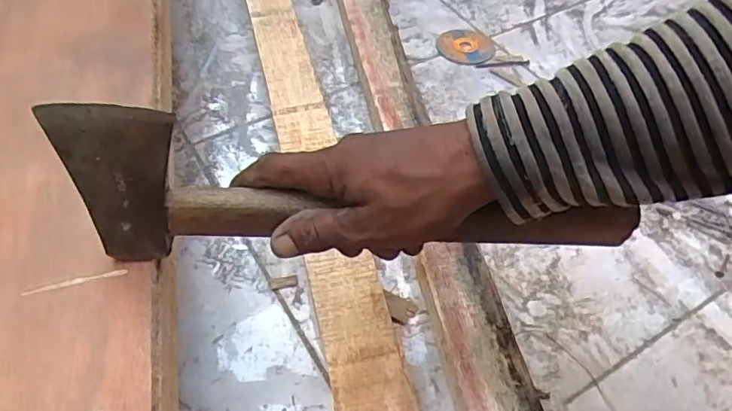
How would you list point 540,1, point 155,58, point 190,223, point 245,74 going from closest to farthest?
point 190,223 < point 155,58 < point 245,74 < point 540,1

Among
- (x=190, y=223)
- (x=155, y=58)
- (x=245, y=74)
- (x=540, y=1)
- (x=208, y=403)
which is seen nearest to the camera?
(x=190, y=223)

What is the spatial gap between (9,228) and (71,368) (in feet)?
0.379

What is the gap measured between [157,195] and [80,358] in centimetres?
10.0

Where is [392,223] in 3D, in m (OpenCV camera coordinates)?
(0.014, 0.009, 0.294)

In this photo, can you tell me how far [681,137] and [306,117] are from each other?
355mm

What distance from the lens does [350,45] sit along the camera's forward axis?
67.7 cm

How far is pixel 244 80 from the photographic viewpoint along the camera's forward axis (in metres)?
0.632

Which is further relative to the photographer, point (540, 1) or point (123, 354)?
point (540, 1)

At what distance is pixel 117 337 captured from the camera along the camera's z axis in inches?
12.41

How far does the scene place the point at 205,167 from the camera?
1.806 feet

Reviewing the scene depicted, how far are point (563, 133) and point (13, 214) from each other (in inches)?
13.54

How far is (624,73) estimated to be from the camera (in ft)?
0.867

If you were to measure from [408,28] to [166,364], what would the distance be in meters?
0.535

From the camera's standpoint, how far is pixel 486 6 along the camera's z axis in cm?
77.3

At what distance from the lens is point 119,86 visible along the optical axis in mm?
444

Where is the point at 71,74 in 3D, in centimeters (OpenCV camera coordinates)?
(-24.1, -10.7, 45.6)

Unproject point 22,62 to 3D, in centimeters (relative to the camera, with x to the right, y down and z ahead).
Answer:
(-28.2, -11.8, 46.0)

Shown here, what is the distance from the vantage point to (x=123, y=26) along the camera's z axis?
47.6 cm

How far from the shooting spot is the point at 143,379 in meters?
0.299

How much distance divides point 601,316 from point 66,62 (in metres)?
0.494

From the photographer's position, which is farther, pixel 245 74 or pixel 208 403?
pixel 245 74

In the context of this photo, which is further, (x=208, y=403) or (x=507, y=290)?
(x=507, y=290)
